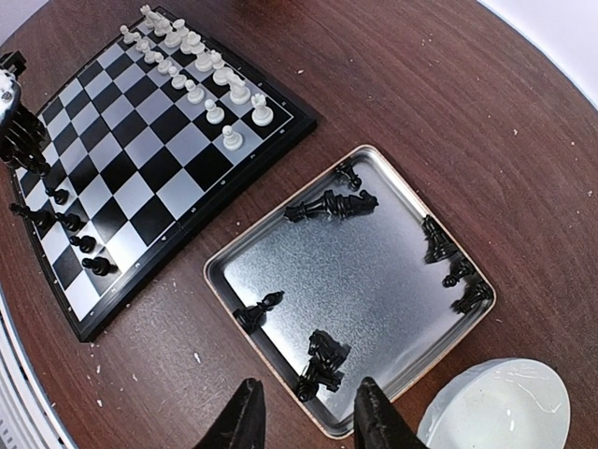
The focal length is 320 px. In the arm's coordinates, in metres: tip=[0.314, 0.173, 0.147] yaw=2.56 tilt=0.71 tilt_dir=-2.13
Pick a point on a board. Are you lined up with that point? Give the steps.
Board: at (148, 172)
Spot straight below the gripper: (312, 350)
Offset right in the picture ≈ -0.137 m
Offset up in the picture ≈ 0.141 m
Picture right, in the arm's axes = (cos(yaw), sin(yaw)) = (cos(2.56), sin(2.56)) = (-0.836, 0.549)
Picture up, in the arm's axes = (-sin(yaw), cos(yaw)) = (-0.549, -0.836)
Move = offset right × picture right + offset up × picture up = -0.137 × (-0.836, 0.549) + 0.141 × (-0.549, -0.836) = (0.037, -0.193) m
New position = tip + move = (0.314, 0.173) + (0.037, -0.193) = (0.351, -0.020) m
Distance to move = √(0.037² + (-0.193)²) = 0.197 m
Lined up (within 0.02 m)? 0.197 ≥ 0.02, so no
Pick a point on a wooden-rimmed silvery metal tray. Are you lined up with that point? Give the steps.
Wooden-rimmed silvery metal tray: at (356, 278)
Spot straight below the gripper: (312, 350)
Offset right in the picture ≈ 0.035 m
Offset up in the picture ≈ 0.053 m
Picture right, in the arm's axes = (cos(yaw), sin(yaw)) = (cos(2.56), sin(2.56)) = (-0.836, 0.549)
Picture up, in the arm's axes = (-sin(yaw), cos(yaw)) = (-0.549, -0.836)
Move = offset right × picture right + offset up × picture up = 0.035 × (-0.836, 0.549) + 0.053 × (-0.549, -0.836) = (-0.058, -0.025) m
New position = tip + move = (0.314, 0.173) + (-0.058, -0.025) = (0.256, 0.148) m
Distance to move = √((-0.058)² + (-0.025)²) = 0.063 m
Lined up (within 0.02 m)? 0.063 ≥ 0.02, so no
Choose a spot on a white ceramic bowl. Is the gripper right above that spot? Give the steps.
White ceramic bowl: at (507, 402)
Spot straight below the gripper: (312, 350)
Offset right in the picture ≈ 0.149 m
Offset up in the picture ≈ -0.055 m
Picture right, in the arm's axes = (cos(yaw), sin(yaw)) = (cos(2.56), sin(2.56)) = (-0.836, 0.549)
Picture up, in the arm's axes = (-sin(yaw), cos(yaw)) = (-0.549, -0.836)
Move = offset right × picture right + offset up × picture up = 0.149 × (-0.836, 0.549) + (-0.055) × (-0.549, -0.836) = (-0.094, 0.128) m
New position = tip + move = (0.314, 0.173) + (-0.094, 0.128) = (0.220, 0.301) m
Distance to move = √((-0.094)² + 0.128²) = 0.159 m
Lined up (within 0.02 m)? 0.159 ≥ 0.02, so no
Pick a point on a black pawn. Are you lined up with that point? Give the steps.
Black pawn: at (86, 243)
Spot straight below the gripper: (312, 350)
Offset right in the picture ≈ -0.191 m
Offset up in the picture ≈ 0.077 m
Picture right, in the arm's axes = (cos(yaw), sin(yaw)) = (cos(2.56), sin(2.56)) = (-0.836, 0.549)
Picture up, in the arm's axes = (-sin(yaw), cos(yaw)) = (-0.549, -0.836)
Move = offset right × picture right + offset up × picture up = -0.191 × (-0.836, 0.549) + 0.077 × (-0.549, -0.836) = (0.117, -0.169) m
New position = tip + move = (0.314, 0.173) + (0.117, -0.169) = (0.431, 0.004) m
Distance to move = √(0.117² + (-0.169)²) = 0.206 m
Lined up (within 0.02 m)? 0.206 ≥ 0.02, so no
